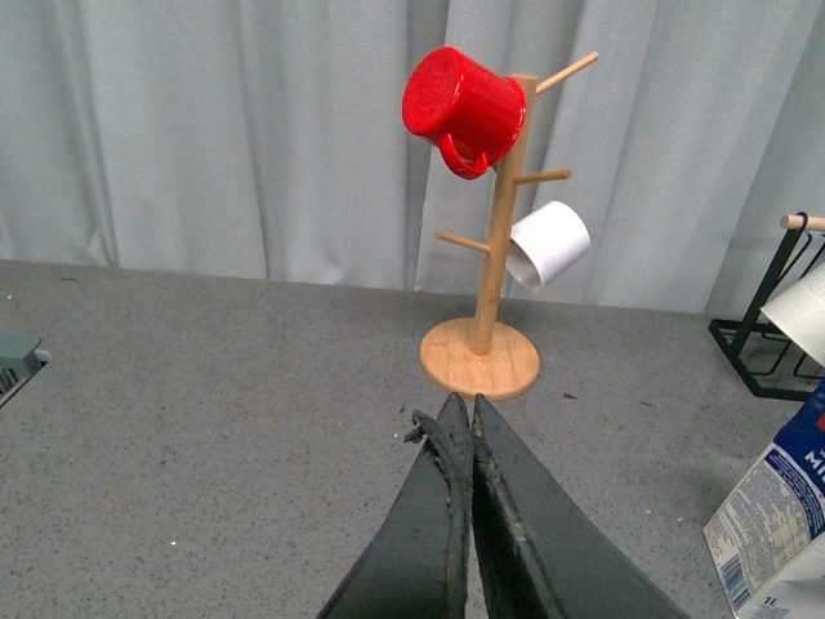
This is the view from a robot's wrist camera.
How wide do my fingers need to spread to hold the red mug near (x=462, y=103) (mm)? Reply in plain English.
To grasp the red mug near (x=462, y=103), the gripper must open about 94 mm.

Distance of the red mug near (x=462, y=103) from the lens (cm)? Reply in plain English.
The red mug near (x=462, y=103) sits 36.1 cm from the camera.

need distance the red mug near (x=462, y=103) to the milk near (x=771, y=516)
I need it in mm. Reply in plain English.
The red mug near (x=462, y=103) and the milk near (x=771, y=516) sit about 349 mm from each other.

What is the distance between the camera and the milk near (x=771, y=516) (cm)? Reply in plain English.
In camera coordinates, the milk near (x=771, y=516) has a depth of 33.9 cm.

